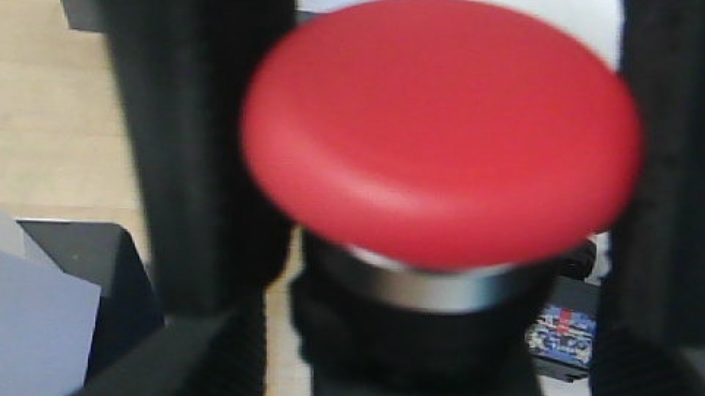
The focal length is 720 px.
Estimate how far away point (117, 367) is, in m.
0.085
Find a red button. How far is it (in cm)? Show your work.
Pixel: (438, 134)
Endpoints: (244, 133), (639, 133)
Apparent size = 639 - 244 = 395 px
True size: about 4.0 cm
Depth = focal length * true size / apparent size = 720 * 4.0 / 395 = 7.3 cm
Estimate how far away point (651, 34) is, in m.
0.073
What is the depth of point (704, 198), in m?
0.074
